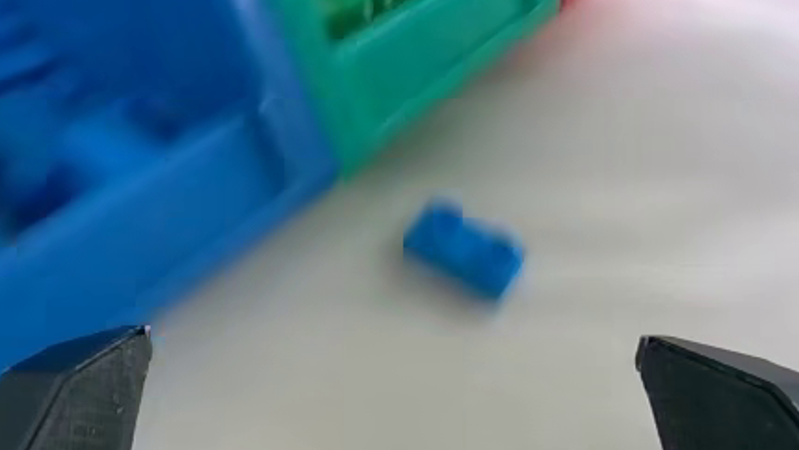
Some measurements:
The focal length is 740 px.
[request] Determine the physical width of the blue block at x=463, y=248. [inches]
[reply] 0.6 inches.
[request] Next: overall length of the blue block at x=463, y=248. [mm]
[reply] 29 millimeters.
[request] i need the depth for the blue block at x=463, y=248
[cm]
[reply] 19.2 centimeters.
